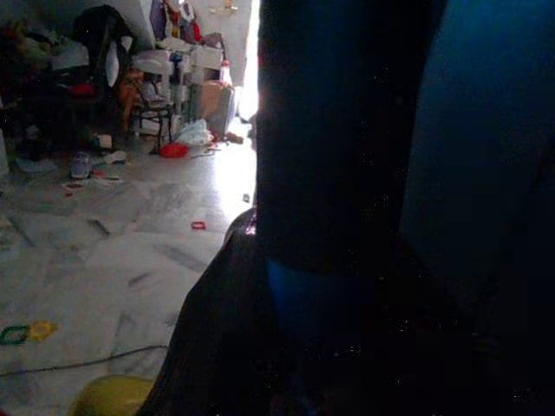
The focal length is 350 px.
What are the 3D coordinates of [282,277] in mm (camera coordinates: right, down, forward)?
(1, 13, 62)

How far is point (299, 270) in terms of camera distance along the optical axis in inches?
2.38

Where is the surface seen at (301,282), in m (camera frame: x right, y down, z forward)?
(0.004, 0.013, 0.060)

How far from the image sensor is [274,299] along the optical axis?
0.063 metres

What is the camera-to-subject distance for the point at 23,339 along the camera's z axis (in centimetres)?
101.6

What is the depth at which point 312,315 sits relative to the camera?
0.062 meters

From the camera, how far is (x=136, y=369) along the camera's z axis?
0.973 meters

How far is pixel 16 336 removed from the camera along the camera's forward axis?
1.020 meters

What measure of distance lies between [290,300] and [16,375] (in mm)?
1170

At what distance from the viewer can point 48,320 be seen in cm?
109.2

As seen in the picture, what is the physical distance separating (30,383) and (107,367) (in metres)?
0.174

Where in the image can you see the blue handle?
(347,130)

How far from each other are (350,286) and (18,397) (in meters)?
1.132

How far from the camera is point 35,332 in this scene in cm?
104.5
